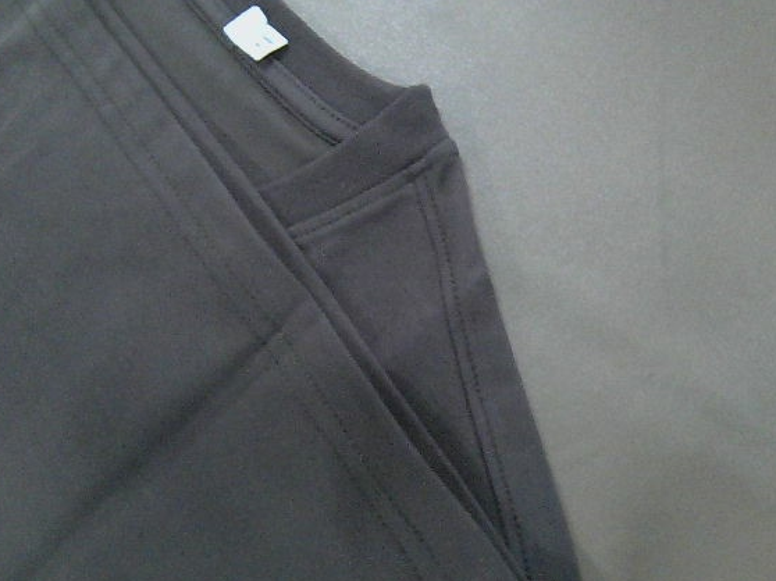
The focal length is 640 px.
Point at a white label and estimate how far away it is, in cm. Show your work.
Pixel: (251, 32)
Opposite edges: (240, 47), (268, 24)
Apparent size = √((268 − 240)² + (47 − 24)²) = 36 px
True size ≈ 1.1 cm
Depth = focal length × true size / apparent size = 640 × 1.1 / 36 = 19.6 cm
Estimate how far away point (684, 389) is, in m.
0.163
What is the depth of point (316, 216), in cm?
19.0
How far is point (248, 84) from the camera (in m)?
0.202
